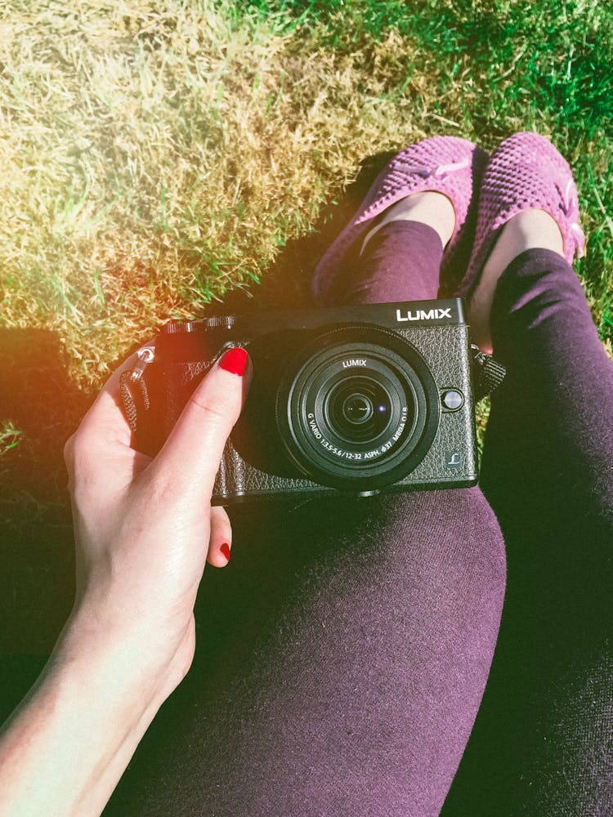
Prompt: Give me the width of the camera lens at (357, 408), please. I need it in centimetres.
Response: 5.6

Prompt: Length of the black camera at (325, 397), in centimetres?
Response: 12.0

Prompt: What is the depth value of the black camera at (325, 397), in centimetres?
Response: 34.8

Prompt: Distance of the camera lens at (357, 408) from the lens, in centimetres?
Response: 35.1

